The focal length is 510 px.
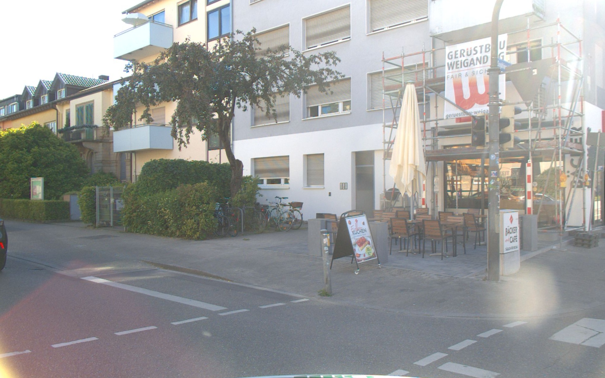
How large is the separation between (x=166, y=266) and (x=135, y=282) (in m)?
1.72

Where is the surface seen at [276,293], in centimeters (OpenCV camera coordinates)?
(-52, 170, 848)

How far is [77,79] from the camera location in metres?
42.3

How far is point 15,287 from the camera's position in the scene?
8.85 metres

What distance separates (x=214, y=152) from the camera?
87.9ft

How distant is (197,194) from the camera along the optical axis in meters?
15.5

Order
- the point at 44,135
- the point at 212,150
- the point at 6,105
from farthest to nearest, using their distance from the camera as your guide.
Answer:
the point at 6,105, the point at 44,135, the point at 212,150

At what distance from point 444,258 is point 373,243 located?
1.89 meters

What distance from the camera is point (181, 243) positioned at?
14.9 meters

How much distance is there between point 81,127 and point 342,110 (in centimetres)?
2080

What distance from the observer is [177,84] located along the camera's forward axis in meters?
14.7

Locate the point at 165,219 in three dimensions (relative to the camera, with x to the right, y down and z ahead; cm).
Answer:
(-458, 104, 1640)

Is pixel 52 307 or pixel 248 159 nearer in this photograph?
pixel 52 307

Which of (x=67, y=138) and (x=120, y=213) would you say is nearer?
(x=120, y=213)

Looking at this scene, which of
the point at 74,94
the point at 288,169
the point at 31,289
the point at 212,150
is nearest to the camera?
the point at 31,289

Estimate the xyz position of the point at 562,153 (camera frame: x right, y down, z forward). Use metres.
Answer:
(6.38, -0.78, 12.73)

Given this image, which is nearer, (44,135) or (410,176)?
(410,176)

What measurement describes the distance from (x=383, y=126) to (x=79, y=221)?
1508 cm

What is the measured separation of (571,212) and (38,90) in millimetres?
44064

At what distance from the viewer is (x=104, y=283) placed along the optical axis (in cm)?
935

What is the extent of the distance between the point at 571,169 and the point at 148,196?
13.5 metres

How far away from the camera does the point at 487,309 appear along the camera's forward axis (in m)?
7.38

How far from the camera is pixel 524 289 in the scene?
8681 mm
